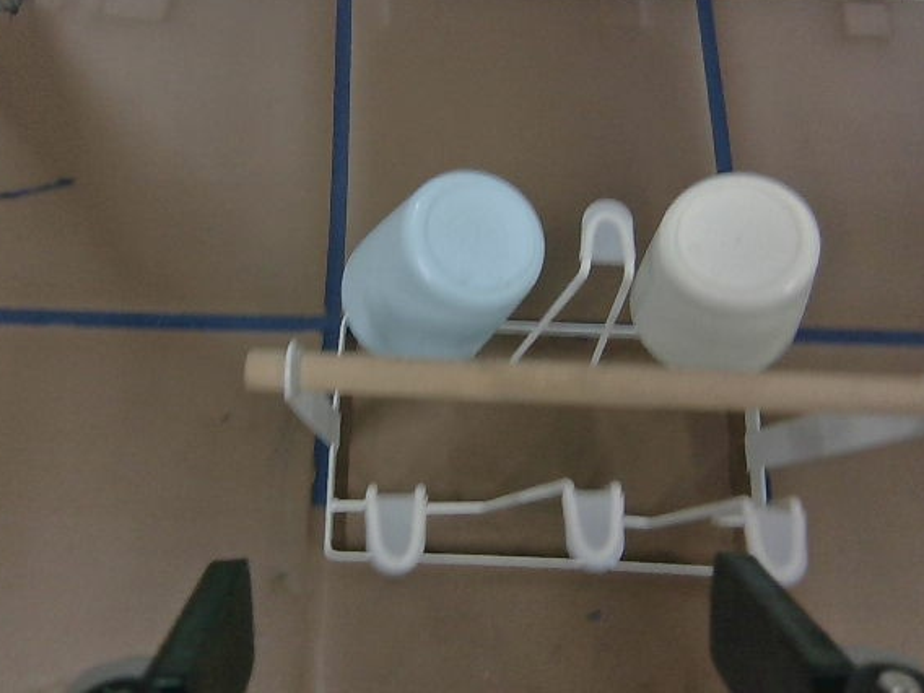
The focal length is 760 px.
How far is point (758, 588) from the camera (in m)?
0.129
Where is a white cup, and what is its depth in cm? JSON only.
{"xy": [727, 270], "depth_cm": 29.9}
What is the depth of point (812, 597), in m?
0.395
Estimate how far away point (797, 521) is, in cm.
27.6
